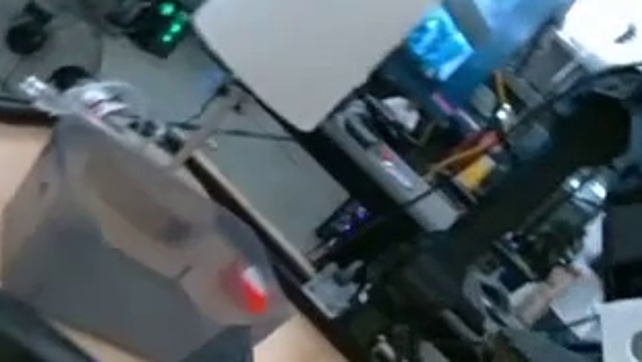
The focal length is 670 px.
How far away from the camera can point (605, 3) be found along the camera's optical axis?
439.6 cm

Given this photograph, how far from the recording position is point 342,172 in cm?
116.1

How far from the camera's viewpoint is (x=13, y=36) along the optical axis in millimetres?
2717

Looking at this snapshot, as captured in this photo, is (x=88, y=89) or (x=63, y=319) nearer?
(x=63, y=319)

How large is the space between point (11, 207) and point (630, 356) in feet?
1.32

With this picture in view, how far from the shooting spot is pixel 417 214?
1116 millimetres

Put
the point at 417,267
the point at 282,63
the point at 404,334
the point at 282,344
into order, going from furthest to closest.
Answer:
the point at 404,334 > the point at 417,267 > the point at 282,344 > the point at 282,63

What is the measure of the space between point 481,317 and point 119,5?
3978mm

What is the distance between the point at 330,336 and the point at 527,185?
0.28 metres

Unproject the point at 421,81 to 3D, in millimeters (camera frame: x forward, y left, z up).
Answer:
(1600, -234, 230)

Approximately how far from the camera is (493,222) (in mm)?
736

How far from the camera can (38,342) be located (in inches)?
12.29

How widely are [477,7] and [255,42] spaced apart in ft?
3.34

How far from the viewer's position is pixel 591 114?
672 mm

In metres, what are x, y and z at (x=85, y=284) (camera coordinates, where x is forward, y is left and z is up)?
(0.424, 0.151, -0.067)

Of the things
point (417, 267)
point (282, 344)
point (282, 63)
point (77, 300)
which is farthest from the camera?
point (417, 267)

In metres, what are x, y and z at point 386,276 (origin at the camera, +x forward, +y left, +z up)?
(0.783, -0.076, -0.113)

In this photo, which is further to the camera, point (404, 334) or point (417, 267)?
point (404, 334)

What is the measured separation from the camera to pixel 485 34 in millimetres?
1592

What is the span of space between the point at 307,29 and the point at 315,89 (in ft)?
0.18

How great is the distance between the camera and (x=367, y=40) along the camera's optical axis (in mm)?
633

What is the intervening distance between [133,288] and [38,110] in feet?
0.88
